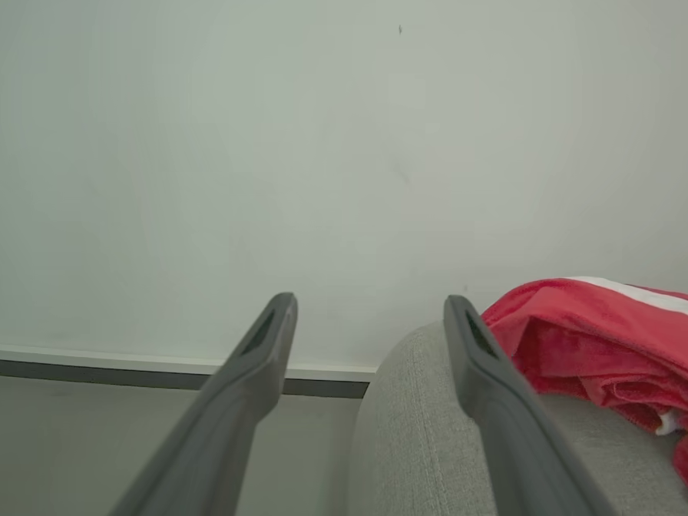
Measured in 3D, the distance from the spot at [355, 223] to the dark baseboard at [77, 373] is 57.7 cm.
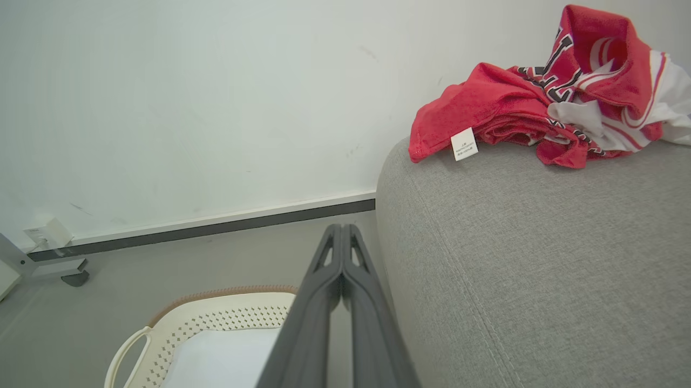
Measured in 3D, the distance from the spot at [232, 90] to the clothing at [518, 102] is 57.3 cm.
